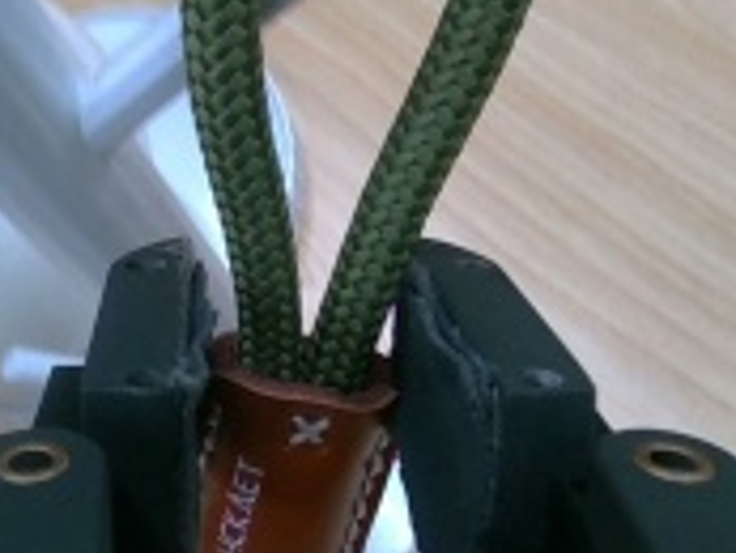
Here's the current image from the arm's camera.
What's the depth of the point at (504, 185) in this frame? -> 31.1cm
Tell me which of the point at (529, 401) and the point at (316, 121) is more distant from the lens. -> The point at (316, 121)
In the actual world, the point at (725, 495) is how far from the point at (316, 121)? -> 27.6cm
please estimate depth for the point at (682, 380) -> 27.5cm
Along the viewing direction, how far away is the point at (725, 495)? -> 7.1cm
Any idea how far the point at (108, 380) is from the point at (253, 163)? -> 2.5cm
